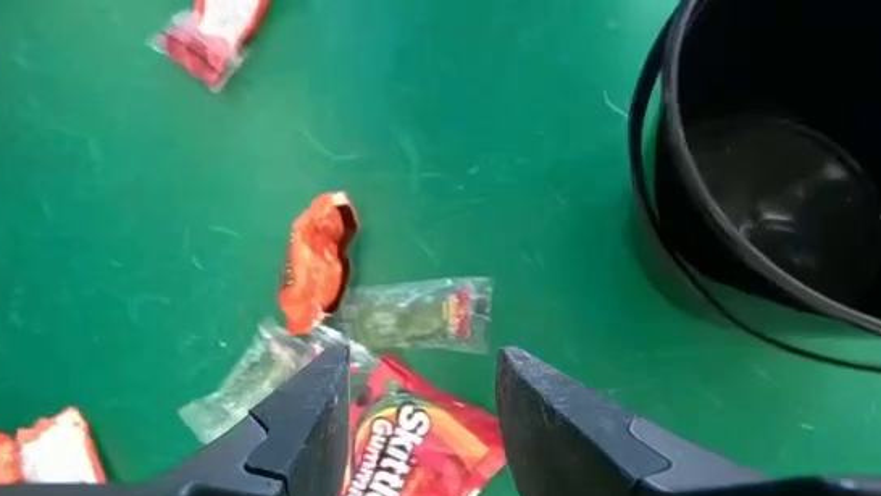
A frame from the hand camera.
I want to know how far the orange packet at (315,275) is from the camera.
a. 22.9 inches b. 4.8 inches c. 10.5 inches
=> c
How far forward until the jaws are level with the red pack at (426,454)?
a. 4.2 inches b. 2.9 inches
=> a
If you want to line up with the orange packet at (315,275), is it a left or a right move?
a. right b. left
=> b
Looking through the wrist camera, do I go up or down to face the red pack at (426,454) head-on?
a. up b. down
=> b
